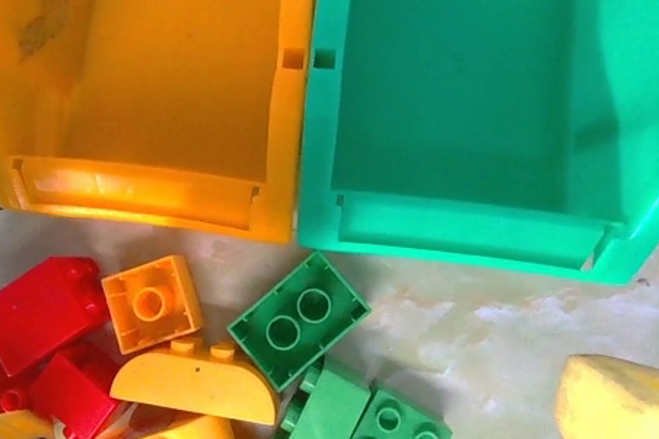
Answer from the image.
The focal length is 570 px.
Input: Working rightmost-first in the camera view, which should be grasped before the other, the orange brick near (152, 302) or the green brick near (314, 307)?
Options: the green brick | the orange brick
Output: the green brick
Input: If a divider is placed between the green brick near (314, 307) and the orange brick near (152, 302), on which side of it in the image does the orange brick near (152, 302) end up, right or left?
Options: left | right
Output: left
